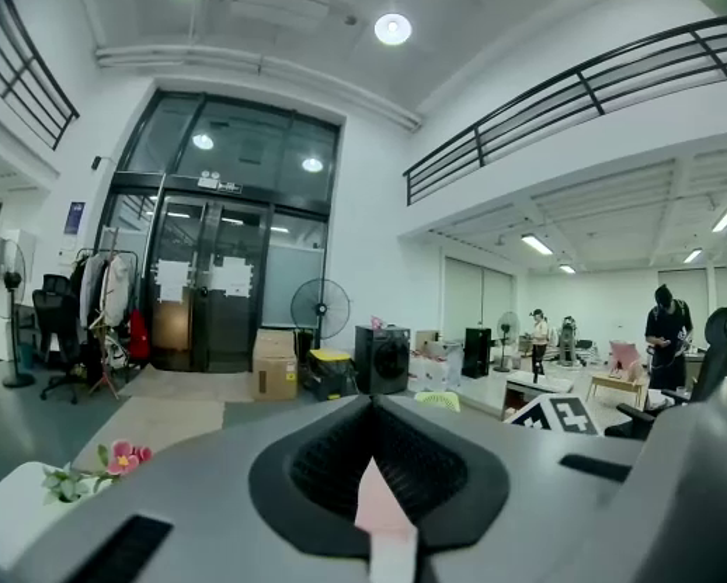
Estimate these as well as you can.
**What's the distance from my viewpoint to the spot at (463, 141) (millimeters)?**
2992 millimeters.

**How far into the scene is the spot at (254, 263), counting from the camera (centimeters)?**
330.0 centimeters.

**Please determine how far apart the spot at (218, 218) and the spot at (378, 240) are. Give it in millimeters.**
2859 millimeters.

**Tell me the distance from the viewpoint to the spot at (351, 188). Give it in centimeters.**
382.0 centimeters.

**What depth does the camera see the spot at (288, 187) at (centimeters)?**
358.6 centimeters.

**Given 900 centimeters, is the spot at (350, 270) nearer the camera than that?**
Yes.

